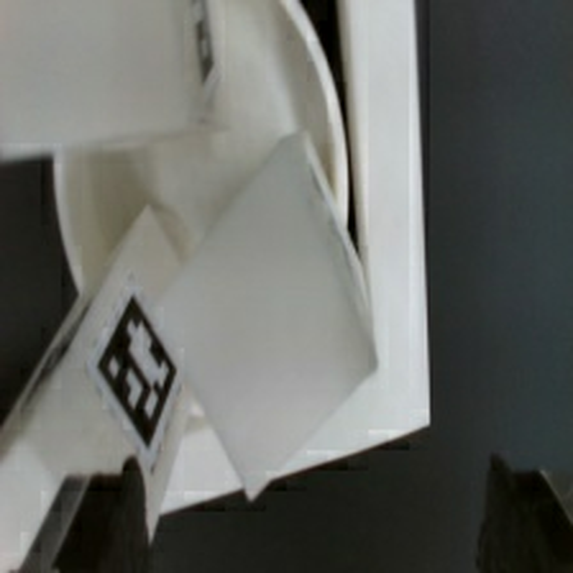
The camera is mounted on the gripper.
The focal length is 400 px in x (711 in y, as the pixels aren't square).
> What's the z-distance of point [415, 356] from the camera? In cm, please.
15.7 centimetres
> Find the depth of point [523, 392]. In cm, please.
19.7 centimetres
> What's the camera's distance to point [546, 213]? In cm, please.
17.5 centimetres
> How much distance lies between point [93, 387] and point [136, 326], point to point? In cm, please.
1.9 centimetres
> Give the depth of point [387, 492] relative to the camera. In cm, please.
21.0 centimetres
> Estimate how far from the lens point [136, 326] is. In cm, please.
12.1 centimetres
